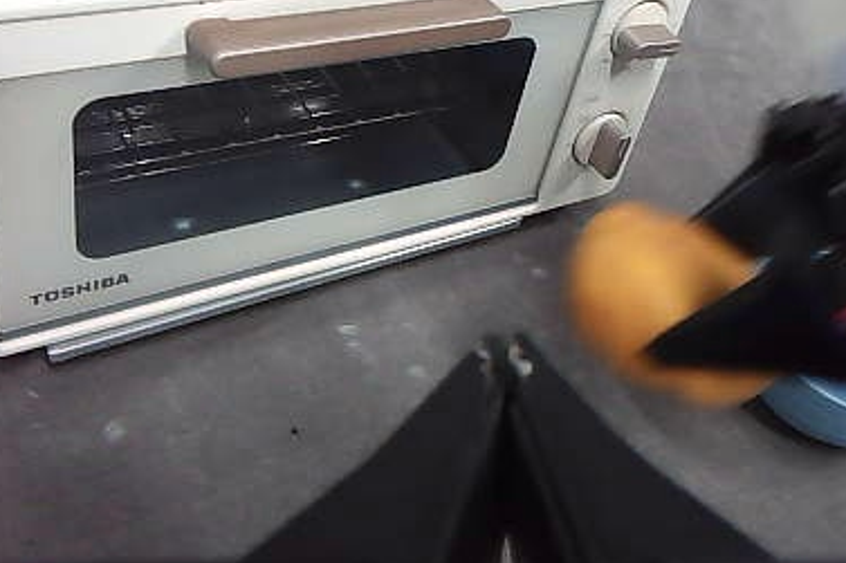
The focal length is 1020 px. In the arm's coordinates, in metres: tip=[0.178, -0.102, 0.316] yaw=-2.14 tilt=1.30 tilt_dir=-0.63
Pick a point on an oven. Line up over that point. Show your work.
Oven: at (265, 50)
Where the gripper would land: below the picture
Gap right in the picture ≈ -0.070 m
Gap up in the picture ≈ 0.253 m
Picture right, in the arm's axes = (cos(yaw), sin(yaw)) = (cos(-2.14), sin(-2.14)) = (-0.539, -0.842)
Picture up, in the arm's axes = (-sin(yaw), cos(yaw)) = (0.842, -0.539)
Move = gap right · picture right + gap up · picture up = -0.070 · (-0.539, -0.842) + 0.253 · (0.842, -0.539) = (0.251, -0.077) m
New position = tip + move = (0.178, -0.102) + (0.251, -0.077) = (0.429, -0.179) m
Distance to move = √(0.251² + (-0.077)²) = 0.263 m
Lined up before moving (within 0.02 m)? 0.263 ≥ 0.02, so no
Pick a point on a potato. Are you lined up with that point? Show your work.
Potato: at (649, 294)
Where the gripper would land: below the picture
Gap right in the picture ≈ 0.095 m
Gap up in the picture ≈ 0.217 m
Picture right, in the arm's axes = (cos(yaw), sin(yaw)) = (cos(-2.14), sin(-2.14)) = (-0.539, -0.842)
Picture up, in the arm's axes = (-sin(yaw), cos(yaw)) = (0.842, -0.539)
Move = gap right · picture right + gap up · picture up = 0.095 · (-0.539, -0.842) + 0.217 · (0.842, -0.539) = (0.132, -0.197) m
New position = tip + move = (0.178, -0.102) + (0.132, -0.197) = (0.310, -0.299) m
Distance to move = √(0.132² + (-0.197)²) = 0.237 m
Lined up (within 0.02 m)? 0.237 ≥ 0.02, so no
